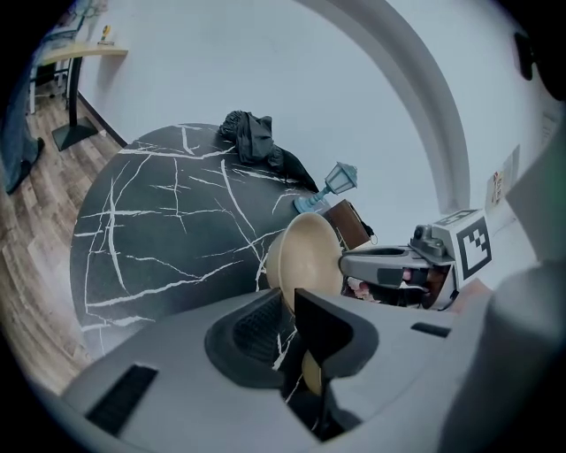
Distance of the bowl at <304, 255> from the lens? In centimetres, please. 17.5
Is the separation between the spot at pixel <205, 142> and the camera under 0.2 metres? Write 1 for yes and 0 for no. 0
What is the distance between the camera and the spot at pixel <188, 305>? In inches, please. 4.1
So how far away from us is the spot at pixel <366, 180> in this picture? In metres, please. 0.629
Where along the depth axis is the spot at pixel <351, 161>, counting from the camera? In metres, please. 0.577
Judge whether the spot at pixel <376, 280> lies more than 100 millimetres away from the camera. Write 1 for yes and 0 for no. 1
